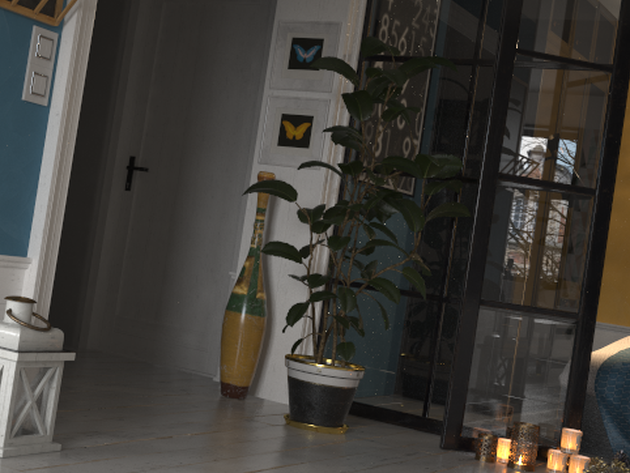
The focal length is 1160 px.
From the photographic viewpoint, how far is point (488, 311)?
16.9 ft

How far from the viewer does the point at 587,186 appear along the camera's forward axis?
528 cm

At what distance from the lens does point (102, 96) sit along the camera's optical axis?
680cm

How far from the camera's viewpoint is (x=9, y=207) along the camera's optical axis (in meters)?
3.85

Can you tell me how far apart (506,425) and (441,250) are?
92 centimetres

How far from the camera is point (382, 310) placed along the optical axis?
5290 millimetres

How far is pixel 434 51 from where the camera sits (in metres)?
5.75

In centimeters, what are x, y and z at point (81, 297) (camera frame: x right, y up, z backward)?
(-138, -36, -675)

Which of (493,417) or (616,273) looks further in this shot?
(616,273)

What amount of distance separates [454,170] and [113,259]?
93.5 inches

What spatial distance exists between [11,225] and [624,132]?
518cm

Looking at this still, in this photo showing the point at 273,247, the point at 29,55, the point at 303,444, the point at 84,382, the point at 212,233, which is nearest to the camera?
the point at 29,55

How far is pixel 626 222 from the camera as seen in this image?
793 centimetres

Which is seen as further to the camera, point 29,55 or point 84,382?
point 84,382

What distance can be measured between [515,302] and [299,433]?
43.7 inches

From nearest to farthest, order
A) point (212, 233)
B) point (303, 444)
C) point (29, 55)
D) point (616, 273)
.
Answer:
point (29, 55) → point (303, 444) → point (212, 233) → point (616, 273)

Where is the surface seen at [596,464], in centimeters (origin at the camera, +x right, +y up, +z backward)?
(112, -91, -482)

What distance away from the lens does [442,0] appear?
18.9ft

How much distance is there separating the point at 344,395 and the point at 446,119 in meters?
1.49

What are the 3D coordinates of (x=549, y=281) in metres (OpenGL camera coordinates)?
(1.02, -0.20, -5.23)

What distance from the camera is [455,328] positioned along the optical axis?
559cm

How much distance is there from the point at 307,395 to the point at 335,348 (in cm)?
26
